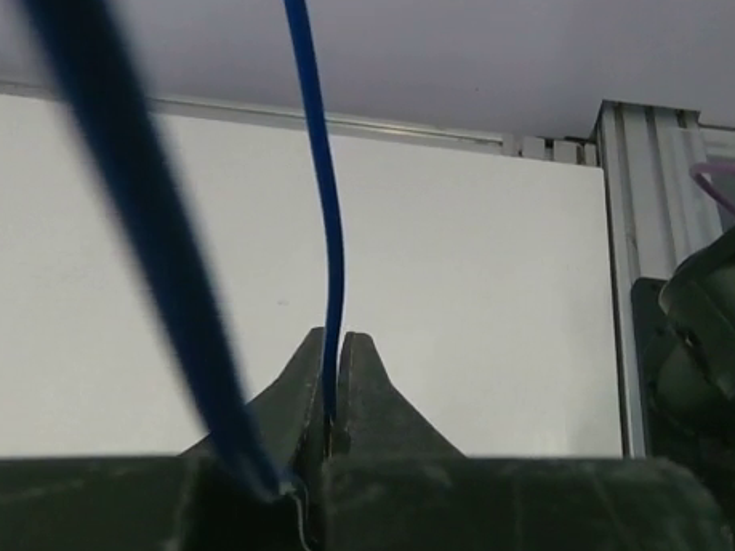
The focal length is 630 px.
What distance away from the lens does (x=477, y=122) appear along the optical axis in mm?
622

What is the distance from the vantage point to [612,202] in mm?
528

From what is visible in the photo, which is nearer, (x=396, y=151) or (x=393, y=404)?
(x=393, y=404)

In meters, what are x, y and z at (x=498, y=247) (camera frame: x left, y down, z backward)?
(-0.104, -0.022, -0.498)

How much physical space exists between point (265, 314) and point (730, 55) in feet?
1.47

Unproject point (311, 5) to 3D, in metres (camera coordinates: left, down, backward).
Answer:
(0.050, -0.241, -0.557)

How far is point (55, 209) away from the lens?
20.39 inches

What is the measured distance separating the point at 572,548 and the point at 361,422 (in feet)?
0.20

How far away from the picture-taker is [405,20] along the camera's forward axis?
21.79 inches

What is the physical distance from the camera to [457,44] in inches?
22.16

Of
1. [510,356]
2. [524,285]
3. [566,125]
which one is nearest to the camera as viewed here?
[510,356]

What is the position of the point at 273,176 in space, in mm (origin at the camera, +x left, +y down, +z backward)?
(82, -86, -545)

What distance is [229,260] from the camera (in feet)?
1.60

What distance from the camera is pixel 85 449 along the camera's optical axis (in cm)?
39.2

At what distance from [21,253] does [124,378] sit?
0.15 m

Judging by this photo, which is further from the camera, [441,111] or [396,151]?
[441,111]

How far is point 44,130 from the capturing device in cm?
58.0

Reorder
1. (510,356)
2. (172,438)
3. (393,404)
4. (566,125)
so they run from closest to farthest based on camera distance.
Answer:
(393,404) < (172,438) < (510,356) < (566,125)

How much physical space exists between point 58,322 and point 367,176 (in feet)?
0.89

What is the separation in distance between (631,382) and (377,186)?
0.835ft

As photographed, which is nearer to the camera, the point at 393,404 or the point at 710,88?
the point at 393,404

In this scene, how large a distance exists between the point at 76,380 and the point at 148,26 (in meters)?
0.36

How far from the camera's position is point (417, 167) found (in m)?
0.56
